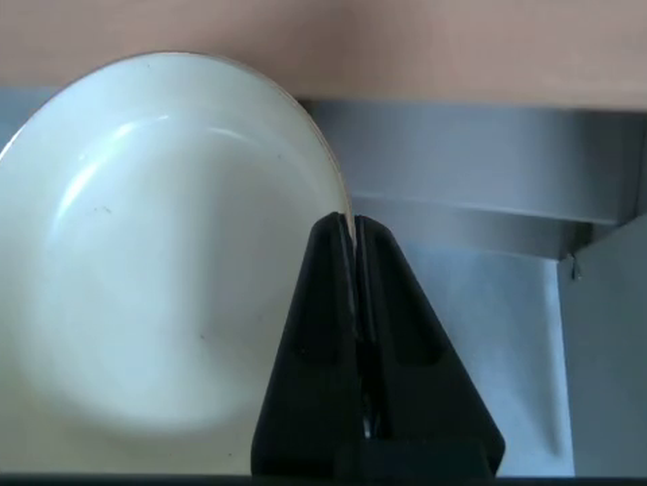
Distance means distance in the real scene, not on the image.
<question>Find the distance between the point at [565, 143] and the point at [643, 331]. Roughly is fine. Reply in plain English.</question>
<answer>Straight-line distance, the point at [565, 143] to the point at [643, 331]: 21 cm.</answer>
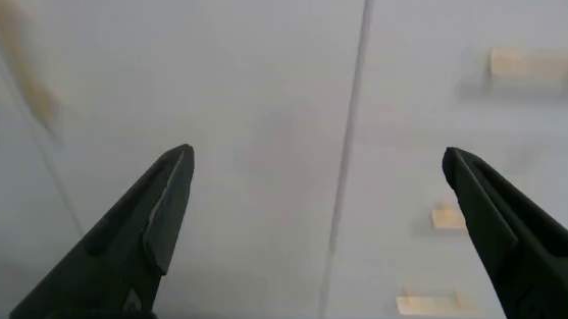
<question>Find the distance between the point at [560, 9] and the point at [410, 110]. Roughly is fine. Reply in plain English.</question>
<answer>Straight-line distance, the point at [560, 9] to the point at [410, 110]: 16 cm.</answer>
